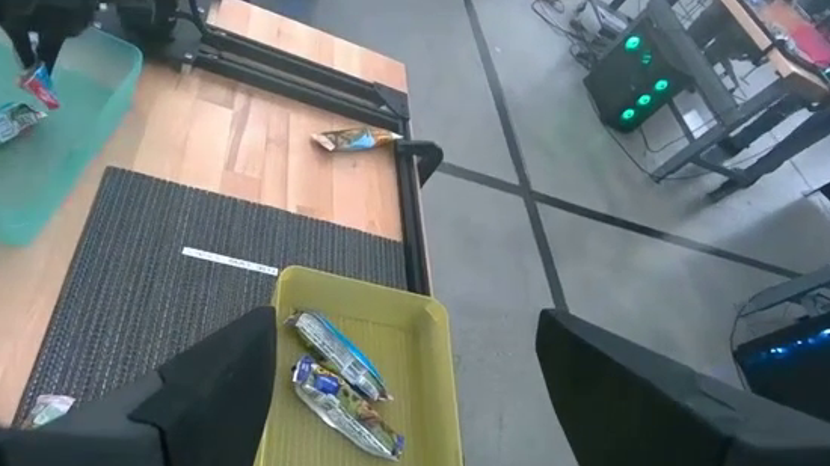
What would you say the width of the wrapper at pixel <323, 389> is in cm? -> 3.8 cm.
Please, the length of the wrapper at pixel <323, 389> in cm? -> 12.8 cm.
